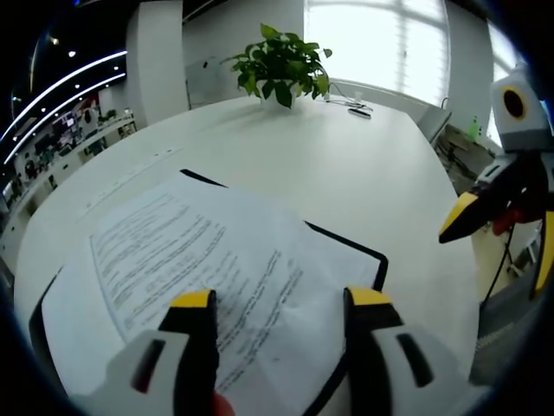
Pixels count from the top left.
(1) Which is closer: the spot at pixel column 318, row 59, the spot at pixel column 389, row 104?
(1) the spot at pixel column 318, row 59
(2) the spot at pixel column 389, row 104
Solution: (1) the spot at pixel column 318, row 59
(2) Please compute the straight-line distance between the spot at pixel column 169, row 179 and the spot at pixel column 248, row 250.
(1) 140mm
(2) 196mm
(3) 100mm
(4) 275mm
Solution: (2) 196mm
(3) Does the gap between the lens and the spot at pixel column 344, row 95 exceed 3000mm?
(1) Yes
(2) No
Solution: (2) No
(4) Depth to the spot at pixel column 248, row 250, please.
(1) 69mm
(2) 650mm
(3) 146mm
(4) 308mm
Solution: (3) 146mm
